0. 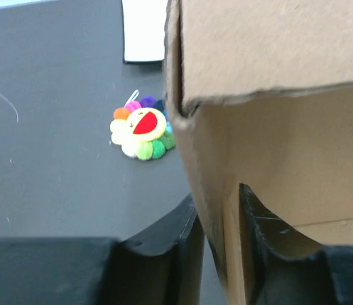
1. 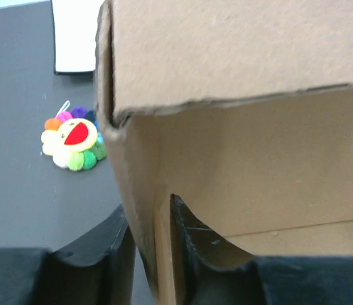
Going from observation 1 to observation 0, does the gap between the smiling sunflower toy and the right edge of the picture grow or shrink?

Shrink

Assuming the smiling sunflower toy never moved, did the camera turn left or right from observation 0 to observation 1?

Right

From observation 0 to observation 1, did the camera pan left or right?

Right

